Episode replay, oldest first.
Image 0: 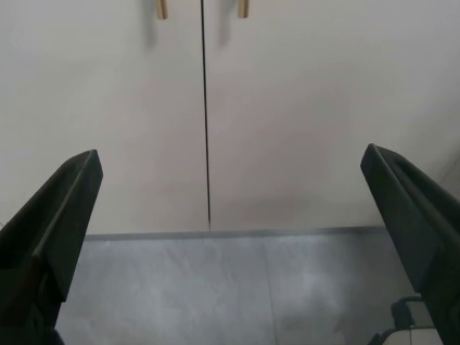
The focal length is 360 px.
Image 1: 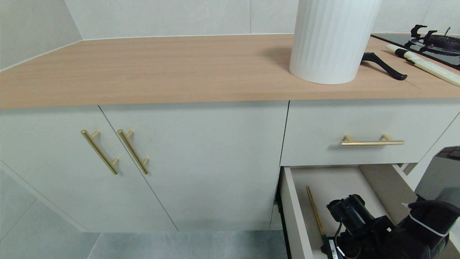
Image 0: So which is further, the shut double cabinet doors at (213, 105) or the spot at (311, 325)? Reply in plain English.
Between the shut double cabinet doors at (213, 105) and the spot at (311, 325), the more distant from the lens is the spot at (311, 325).
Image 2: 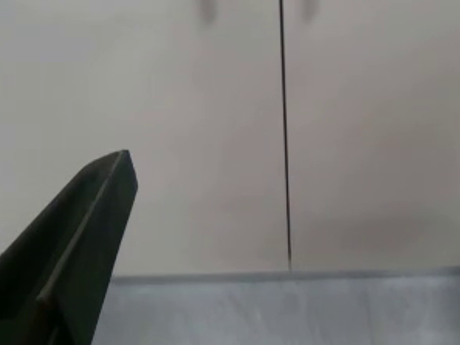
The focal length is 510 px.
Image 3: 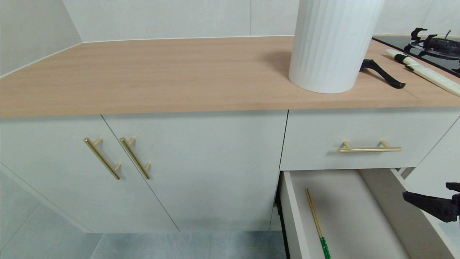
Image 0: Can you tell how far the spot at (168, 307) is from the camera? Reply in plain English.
Along the camera's viewing axis, the spot at (168, 307) is 66.8 centimeters out.
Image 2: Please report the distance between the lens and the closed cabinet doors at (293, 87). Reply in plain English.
The scene depth at the closed cabinet doors at (293, 87) is 44.8 centimeters.
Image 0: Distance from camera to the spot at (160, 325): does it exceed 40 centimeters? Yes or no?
yes
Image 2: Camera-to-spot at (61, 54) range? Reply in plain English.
The range from the camera to the spot at (61, 54) is 43.5 centimeters.
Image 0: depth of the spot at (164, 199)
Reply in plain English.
The distance from the camera to the spot at (164, 199) is 58.6 centimeters.
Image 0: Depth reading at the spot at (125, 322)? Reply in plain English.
The distance between the lens and the spot at (125, 322) is 64.2 centimeters.
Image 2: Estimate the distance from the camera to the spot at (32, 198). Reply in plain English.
The spot at (32, 198) has a depth from the camera of 57.4 centimeters.
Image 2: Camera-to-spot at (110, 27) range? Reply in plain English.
The scene depth at the spot at (110, 27) is 41.2 centimeters.
